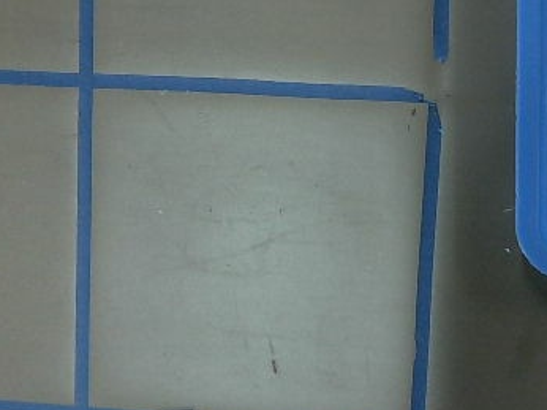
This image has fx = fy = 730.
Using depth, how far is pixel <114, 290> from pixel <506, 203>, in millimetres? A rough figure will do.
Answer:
~282 millimeters
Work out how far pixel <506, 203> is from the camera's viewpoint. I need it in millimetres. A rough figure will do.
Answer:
~479 millimeters
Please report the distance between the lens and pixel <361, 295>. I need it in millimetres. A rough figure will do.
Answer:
~511 millimeters
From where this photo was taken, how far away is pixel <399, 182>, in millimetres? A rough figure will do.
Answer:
~491 millimeters
